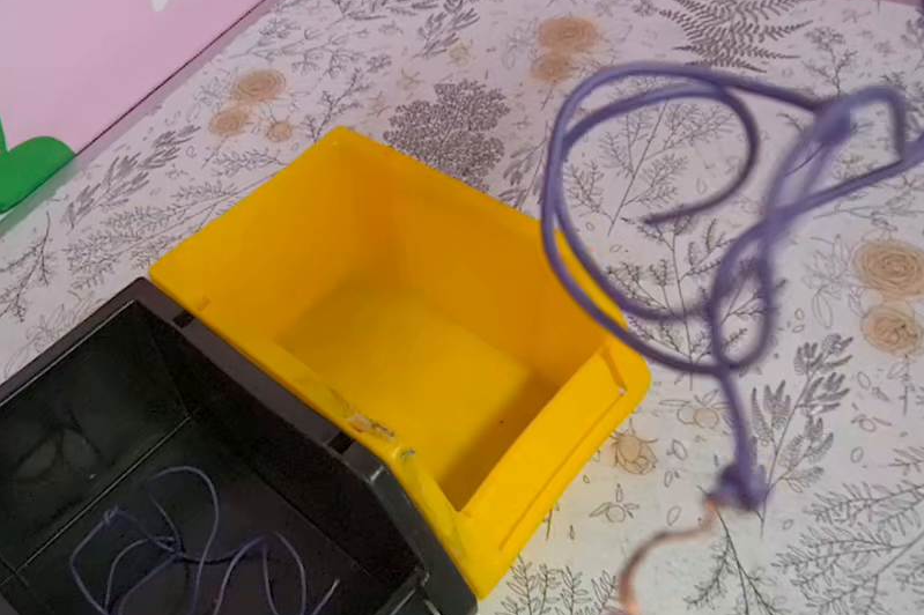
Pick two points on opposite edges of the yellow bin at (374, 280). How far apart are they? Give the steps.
Real span ~ 18.0 cm
Edge pixels: (269, 179), (575, 474)
Span in the image = sqrt((575 - 269)**2 + (474 - 179)**2) = 425 px
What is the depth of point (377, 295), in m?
0.401
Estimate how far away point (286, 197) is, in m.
0.356
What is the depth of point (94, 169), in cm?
50.1
